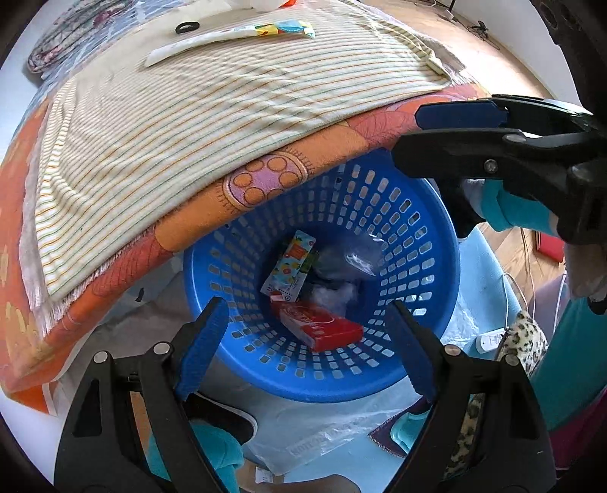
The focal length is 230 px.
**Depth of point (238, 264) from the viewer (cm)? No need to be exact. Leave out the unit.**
30

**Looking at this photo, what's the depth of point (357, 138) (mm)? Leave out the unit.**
159

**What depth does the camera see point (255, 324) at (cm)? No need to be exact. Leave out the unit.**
28

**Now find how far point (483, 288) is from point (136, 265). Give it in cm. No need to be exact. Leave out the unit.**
61

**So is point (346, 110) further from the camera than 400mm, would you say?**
no

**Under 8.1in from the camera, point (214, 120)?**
yes

